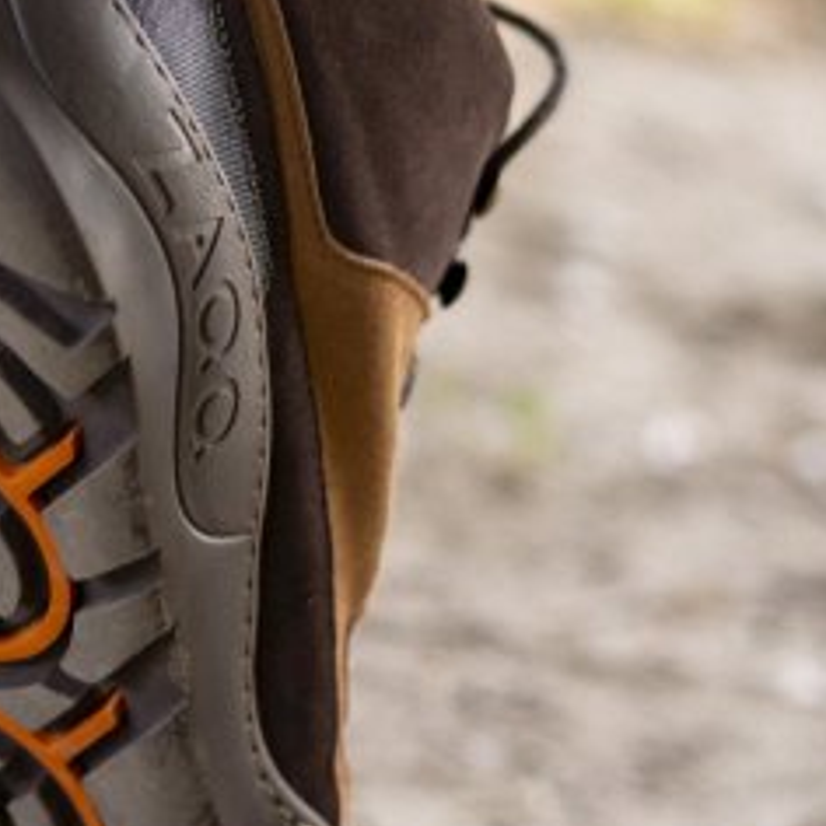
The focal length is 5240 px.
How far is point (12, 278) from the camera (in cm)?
89.1
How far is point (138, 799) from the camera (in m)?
0.931
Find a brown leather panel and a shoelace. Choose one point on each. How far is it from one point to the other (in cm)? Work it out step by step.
Brown leather panel: at (320, 264), depth ≈ 92.0 cm
Shoelace: at (512, 134), depth ≈ 102.1 cm
Gap in the image plane ≈ 5.1 cm
Depth gap = 102.1 - 92.0 = 10.1 cm
Total distance = √(gap in the image plane² + depth gap²) = √(5.1² + 10.1²) = 11.3 cm
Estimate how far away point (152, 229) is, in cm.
88.7
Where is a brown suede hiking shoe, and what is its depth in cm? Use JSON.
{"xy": [99, 386], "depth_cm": 89.4}
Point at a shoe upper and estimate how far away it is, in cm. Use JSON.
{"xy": [292, 110], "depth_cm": 91.4}
